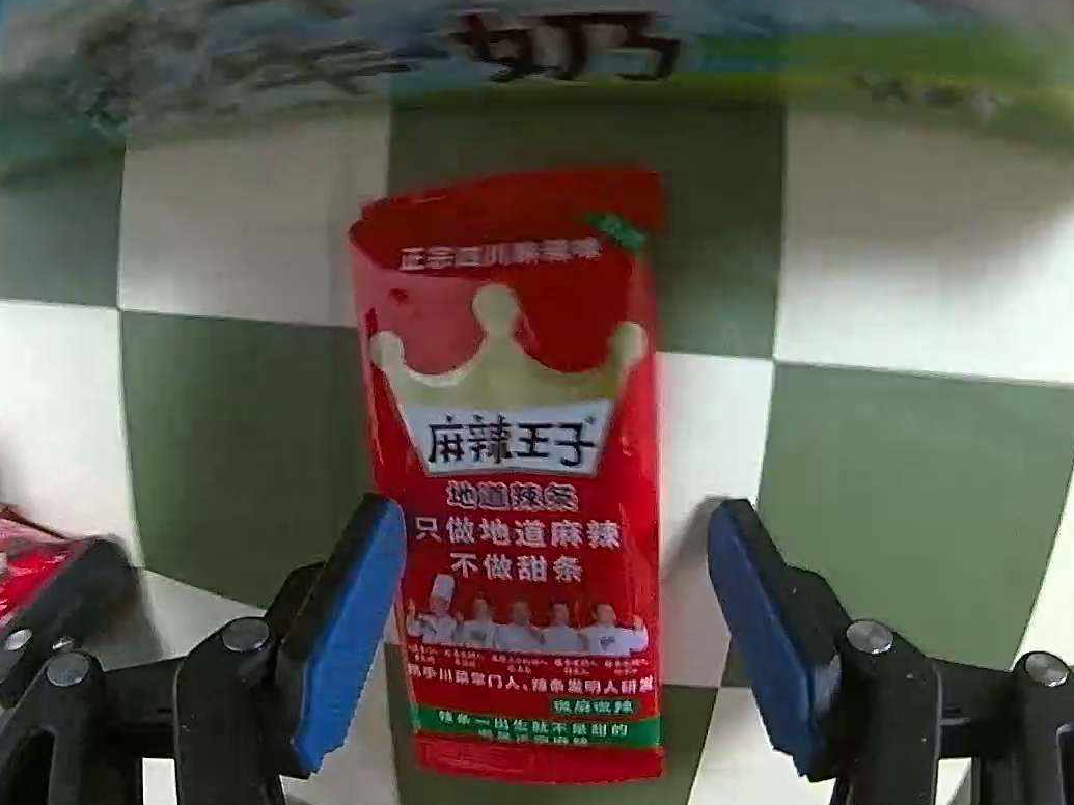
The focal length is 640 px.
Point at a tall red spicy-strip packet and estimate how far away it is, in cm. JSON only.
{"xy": [506, 298], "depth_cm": 11.4}
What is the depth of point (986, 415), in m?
0.115
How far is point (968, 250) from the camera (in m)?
0.112
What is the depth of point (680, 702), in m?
0.129
